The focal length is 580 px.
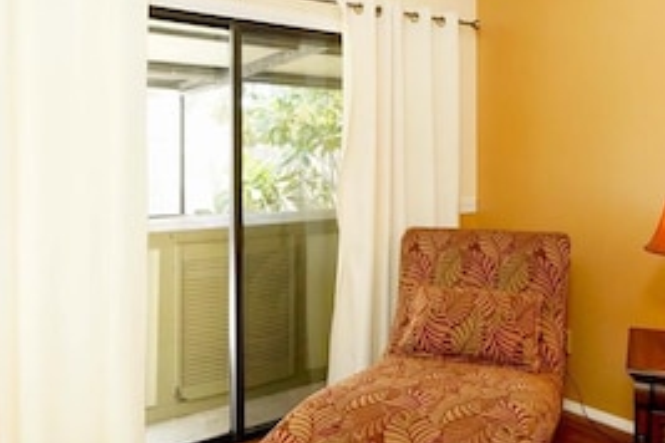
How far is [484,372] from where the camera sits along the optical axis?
2192 mm

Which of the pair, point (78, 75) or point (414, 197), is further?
point (414, 197)

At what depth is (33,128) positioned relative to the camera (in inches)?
86.1

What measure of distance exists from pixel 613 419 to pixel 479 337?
1.00 meters

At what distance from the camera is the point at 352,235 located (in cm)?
292

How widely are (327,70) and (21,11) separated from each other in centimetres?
137

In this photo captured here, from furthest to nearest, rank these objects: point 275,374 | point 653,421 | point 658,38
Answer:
1. point 275,374
2. point 658,38
3. point 653,421

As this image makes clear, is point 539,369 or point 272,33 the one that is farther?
point 272,33

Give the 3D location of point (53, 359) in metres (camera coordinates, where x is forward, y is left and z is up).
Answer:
(2.29, 0.99, -0.48)

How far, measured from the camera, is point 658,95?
2450 millimetres

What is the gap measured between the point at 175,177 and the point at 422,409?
1.57m

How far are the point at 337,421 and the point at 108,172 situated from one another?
1.29m

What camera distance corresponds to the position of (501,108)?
10.7 ft

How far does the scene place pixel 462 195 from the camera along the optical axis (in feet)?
11.2

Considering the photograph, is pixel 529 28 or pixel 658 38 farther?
pixel 529 28

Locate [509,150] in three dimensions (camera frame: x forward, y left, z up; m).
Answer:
(3.22, -1.03, 0.42)

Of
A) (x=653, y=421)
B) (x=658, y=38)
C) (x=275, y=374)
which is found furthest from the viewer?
(x=275, y=374)

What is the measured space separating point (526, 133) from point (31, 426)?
8.53 feet

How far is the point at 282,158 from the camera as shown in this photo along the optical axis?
114 inches

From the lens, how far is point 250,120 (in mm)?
2746

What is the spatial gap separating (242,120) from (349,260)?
855 millimetres

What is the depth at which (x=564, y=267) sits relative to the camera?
2.41m

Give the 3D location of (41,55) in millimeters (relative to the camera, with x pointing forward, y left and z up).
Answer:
(2164, 1029, 611)
